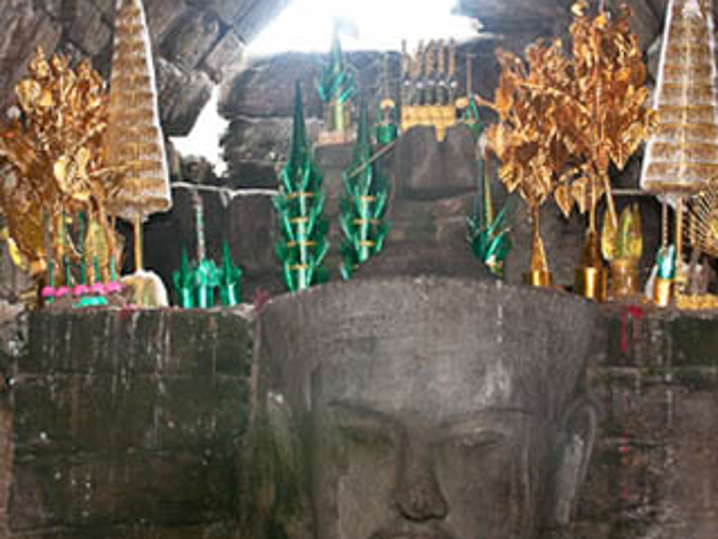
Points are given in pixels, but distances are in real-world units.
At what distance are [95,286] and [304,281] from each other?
0.71 metres

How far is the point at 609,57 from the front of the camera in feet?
12.7

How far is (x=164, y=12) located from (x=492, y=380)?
3252mm

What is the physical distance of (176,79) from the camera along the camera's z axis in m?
5.80

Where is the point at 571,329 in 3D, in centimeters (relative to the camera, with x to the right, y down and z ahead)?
(60, 17, 293)

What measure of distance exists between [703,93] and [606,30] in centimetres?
43

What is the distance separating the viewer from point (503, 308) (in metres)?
2.74

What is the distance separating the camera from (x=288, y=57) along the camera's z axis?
23.5ft

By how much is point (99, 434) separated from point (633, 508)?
64.9 inches

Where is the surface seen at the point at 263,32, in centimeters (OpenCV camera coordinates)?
(-61, -153, 688)

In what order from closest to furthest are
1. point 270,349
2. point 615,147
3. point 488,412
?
point 488,412 < point 270,349 < point 615,147

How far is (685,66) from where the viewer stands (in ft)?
12.8

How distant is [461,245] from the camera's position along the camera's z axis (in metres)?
3.03

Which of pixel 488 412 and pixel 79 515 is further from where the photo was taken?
pixel 79 515

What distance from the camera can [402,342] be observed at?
2.72 m

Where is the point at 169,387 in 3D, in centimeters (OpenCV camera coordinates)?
(-58, 36, 327)

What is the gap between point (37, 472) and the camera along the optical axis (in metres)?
3.26

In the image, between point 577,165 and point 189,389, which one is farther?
point 577,165

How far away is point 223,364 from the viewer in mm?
3271

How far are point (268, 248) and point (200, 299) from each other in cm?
219

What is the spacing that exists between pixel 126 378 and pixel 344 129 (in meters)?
3.38

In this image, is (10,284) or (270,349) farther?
(10,284)

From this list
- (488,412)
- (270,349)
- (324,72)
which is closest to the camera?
(488,412)
